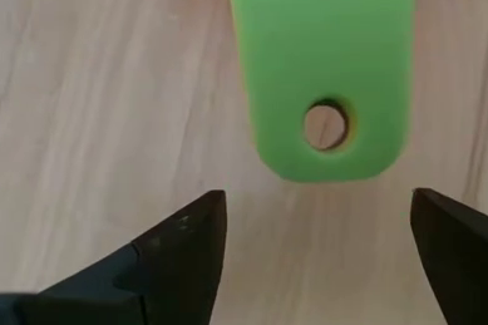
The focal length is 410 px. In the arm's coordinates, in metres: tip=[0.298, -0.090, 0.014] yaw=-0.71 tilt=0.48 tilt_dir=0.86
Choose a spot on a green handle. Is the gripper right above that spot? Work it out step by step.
Green handle: at (325, 37)
Where the gripper would land: (313, 209)
Gap right in the image ≈ -0.001 m
Gap up in the image ≈ 0.035 m
Image right, in the arm's axes = (cos(yaw), sin(yaw)) = (cos(-0.71), sin(-0.71)) = (0.758, -0.652)
Image up, in the arm's axes = (-sin(yaw), cos(yaw)) = (0.652, 0.758)
Move = gap right * image right + gap up * image up = -0.001 * (0.758, -0.652) + 0.035 * (0.652, 0.758) = (0.022, 0.027) m
New position = tip + move = (0.298, -0.090) + (0.022, 0.027) = (0.320, -0.063) m
Distance to move = sqrt(0.022^2 + 0.027^2) = 0.035 m
Lined up (within 0.02 m)? 0.035 >= 0.02, so no
